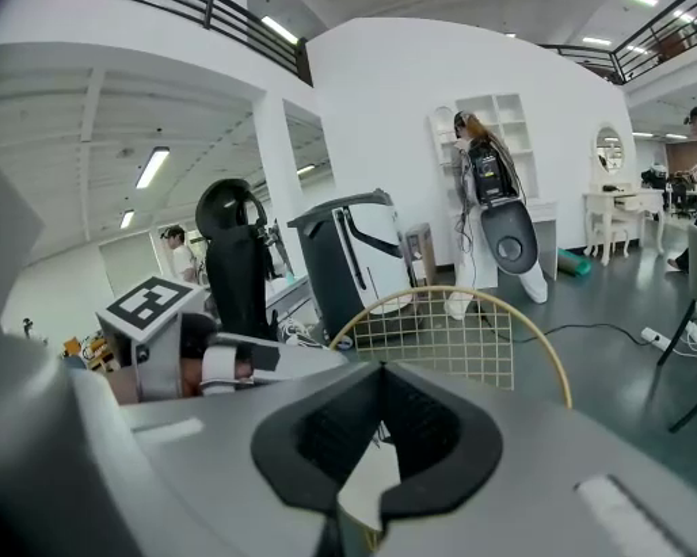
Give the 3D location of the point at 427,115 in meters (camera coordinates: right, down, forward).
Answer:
(0.785, -1.729, 1.686)

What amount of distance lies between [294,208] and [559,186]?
2.691m

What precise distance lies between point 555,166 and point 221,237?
266.3 centimetres

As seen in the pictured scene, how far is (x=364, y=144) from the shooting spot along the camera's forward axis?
7.024 feet

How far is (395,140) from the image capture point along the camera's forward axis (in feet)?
6.411

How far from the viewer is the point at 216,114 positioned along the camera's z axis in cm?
185.4

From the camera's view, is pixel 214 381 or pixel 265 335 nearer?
pixel 214 381

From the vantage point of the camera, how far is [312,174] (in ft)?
15.332

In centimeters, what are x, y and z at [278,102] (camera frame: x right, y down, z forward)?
(-77.8, -175.3, 165.7)

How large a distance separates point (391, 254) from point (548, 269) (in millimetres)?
1580

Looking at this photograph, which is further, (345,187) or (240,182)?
(345,187)

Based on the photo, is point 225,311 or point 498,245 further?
point 498,245

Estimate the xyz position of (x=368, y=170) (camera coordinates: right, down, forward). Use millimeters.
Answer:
(205, -1284, 2232)

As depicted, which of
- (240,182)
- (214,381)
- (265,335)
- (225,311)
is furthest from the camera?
(265,335)

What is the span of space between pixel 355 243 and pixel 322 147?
3.549 meters

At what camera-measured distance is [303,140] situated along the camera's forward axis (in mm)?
3306

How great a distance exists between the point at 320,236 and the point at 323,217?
12.2 centimetres

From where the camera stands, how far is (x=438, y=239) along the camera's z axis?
7.017ft

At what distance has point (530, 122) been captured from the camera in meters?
1.201

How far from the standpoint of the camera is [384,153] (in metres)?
2.069

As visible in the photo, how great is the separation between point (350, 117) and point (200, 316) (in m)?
2.787

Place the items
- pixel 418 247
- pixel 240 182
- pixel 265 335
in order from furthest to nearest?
pixel 418 247 → pixel 265 335 → pixel 240 182

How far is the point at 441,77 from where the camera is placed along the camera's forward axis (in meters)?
1.450
